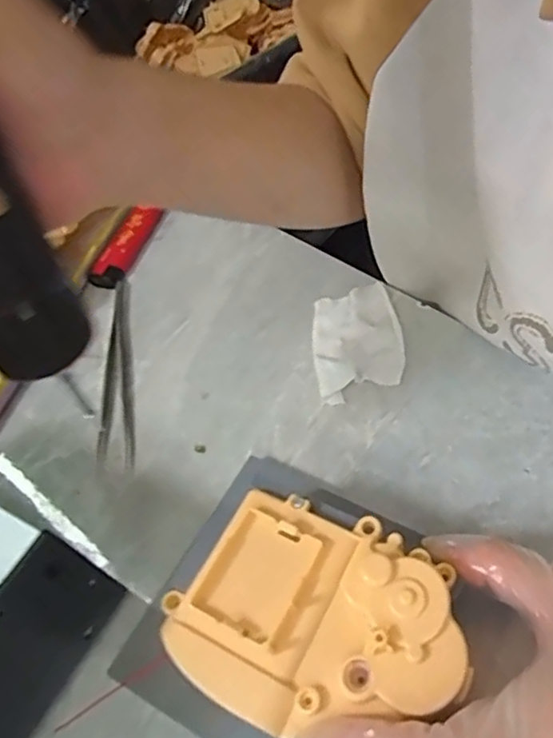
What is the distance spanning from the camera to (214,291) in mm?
393

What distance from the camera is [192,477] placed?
1.054ft

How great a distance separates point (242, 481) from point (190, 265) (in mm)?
162

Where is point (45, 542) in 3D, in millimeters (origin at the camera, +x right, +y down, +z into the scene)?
(-79, 60, 231)

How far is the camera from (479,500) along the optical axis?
0.933ft

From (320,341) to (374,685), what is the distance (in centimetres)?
18.9

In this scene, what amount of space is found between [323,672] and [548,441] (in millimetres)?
160

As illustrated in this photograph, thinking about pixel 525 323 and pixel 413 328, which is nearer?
pixel 525 323

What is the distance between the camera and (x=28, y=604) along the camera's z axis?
234 mm

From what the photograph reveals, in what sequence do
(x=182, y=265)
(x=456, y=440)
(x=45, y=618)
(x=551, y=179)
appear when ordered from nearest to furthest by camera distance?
(x=551, y=179) < (x=45, y=618) < (x=456, y=440) < (x=182, y=265)

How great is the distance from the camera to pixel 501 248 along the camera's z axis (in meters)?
0.255

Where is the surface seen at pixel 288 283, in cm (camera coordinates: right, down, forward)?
(0.9, -5.3, 38.4)

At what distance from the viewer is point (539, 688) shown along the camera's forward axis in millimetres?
179

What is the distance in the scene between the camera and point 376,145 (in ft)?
0.890

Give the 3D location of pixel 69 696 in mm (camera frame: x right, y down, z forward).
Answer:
(-83, 135, 274)

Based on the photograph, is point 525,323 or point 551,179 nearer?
point 551,179

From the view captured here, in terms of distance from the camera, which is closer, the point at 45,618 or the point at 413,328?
the point at 45,618

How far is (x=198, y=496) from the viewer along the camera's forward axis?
1.029 feet

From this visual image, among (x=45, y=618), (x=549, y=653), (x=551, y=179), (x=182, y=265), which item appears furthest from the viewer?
(x=182, y=265)

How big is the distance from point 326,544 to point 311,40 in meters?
0.227

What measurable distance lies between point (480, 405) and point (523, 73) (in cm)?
16.4

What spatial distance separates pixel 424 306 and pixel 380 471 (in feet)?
0.351

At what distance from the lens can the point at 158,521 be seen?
31.0cm
